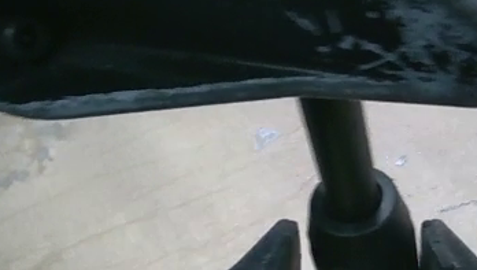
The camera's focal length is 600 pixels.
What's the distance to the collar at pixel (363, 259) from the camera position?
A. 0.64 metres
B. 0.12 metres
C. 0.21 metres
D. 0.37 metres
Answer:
B
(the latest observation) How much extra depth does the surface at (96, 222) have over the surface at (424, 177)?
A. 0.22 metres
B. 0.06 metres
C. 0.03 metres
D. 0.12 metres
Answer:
B
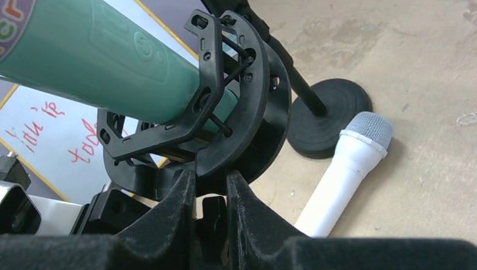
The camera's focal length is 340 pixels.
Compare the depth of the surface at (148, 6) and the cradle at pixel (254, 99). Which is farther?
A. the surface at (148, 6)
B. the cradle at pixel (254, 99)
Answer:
A
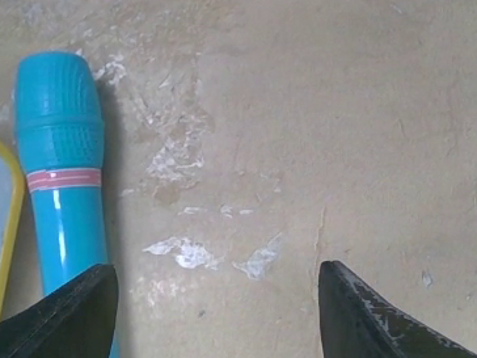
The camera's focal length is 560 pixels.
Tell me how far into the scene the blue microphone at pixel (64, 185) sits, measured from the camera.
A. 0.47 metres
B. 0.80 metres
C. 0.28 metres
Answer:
C
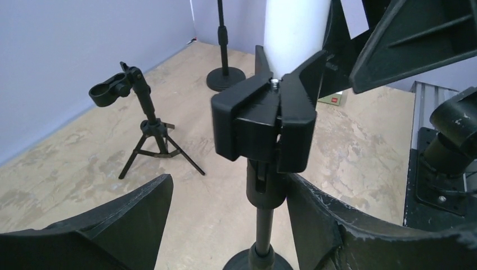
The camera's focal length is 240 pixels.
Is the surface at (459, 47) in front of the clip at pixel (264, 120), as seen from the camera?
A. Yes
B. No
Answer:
B
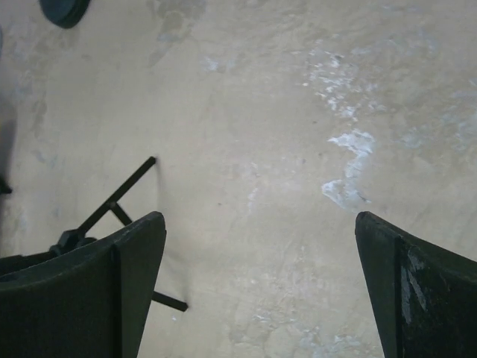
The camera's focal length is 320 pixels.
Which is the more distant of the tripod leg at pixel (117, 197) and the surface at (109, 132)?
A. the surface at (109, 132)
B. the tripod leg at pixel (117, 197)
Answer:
A
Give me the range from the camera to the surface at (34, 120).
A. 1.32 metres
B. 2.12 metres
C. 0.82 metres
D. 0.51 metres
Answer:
D
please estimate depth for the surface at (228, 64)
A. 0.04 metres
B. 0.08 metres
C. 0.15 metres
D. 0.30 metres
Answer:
D
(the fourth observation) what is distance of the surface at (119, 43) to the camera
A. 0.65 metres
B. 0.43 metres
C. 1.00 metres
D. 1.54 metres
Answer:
A
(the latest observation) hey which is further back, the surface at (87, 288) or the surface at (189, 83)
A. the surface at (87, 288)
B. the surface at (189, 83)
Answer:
B
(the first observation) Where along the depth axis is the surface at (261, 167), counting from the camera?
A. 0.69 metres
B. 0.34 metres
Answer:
B
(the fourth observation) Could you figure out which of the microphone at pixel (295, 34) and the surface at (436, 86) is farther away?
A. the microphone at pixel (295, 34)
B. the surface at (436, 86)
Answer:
B
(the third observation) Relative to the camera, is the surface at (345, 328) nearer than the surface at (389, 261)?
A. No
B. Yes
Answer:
B
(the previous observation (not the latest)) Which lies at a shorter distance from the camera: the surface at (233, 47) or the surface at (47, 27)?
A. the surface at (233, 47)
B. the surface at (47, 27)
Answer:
B
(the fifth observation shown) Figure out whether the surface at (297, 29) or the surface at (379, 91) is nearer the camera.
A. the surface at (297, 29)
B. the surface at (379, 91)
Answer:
B
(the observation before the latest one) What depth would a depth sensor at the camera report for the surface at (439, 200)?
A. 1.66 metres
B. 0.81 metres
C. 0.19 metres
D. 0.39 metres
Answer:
D
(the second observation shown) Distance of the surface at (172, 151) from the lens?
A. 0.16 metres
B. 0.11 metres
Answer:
A
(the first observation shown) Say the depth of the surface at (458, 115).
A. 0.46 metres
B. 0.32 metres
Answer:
B
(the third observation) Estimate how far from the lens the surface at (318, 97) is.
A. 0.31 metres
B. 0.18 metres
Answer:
A
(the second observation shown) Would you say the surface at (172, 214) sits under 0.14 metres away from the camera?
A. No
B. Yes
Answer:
B
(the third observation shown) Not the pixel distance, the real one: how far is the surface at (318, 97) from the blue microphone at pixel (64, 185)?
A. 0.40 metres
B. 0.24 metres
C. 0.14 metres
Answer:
C
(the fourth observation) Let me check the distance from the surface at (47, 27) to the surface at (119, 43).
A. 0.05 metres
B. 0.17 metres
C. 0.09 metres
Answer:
B
